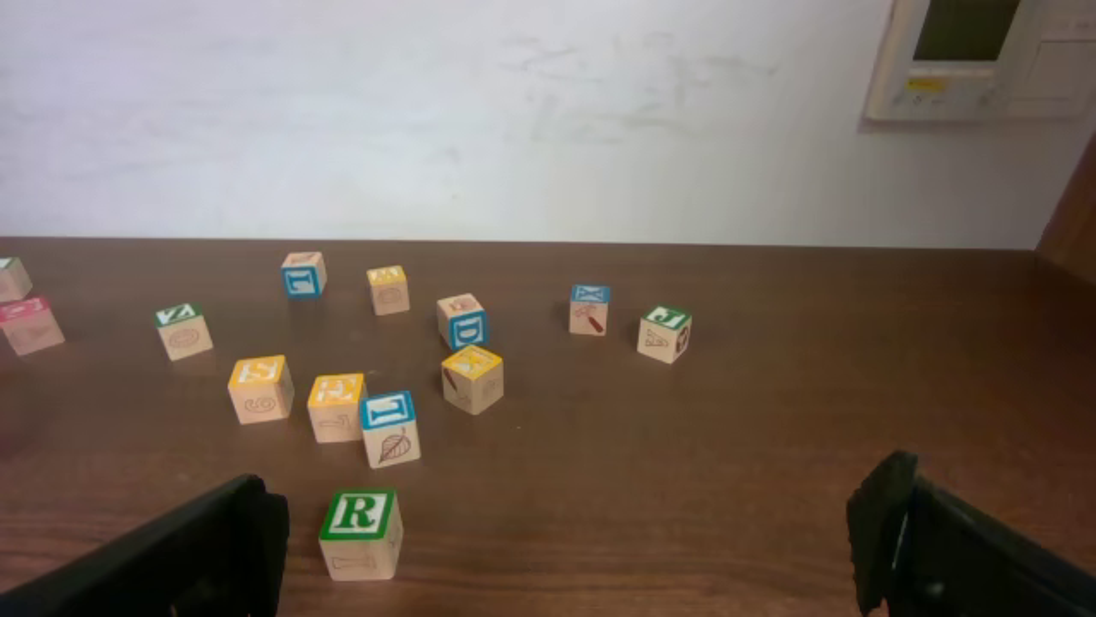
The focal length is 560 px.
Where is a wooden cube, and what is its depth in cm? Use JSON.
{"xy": [363, 525], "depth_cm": 25.9}
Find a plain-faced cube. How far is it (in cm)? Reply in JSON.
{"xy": [668, 323], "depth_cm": 42.0}
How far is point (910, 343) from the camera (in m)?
0.458
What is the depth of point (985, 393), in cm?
40.2
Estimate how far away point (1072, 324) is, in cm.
49.0
